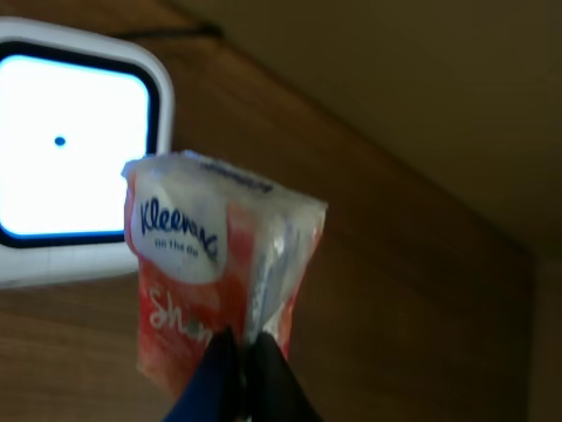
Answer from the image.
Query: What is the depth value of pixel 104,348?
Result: ~227 mm
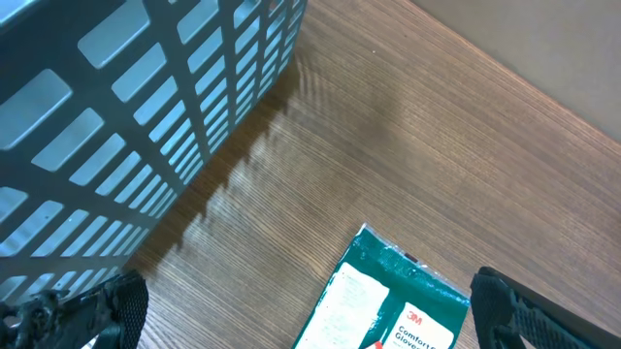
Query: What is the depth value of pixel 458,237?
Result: ~350 mm
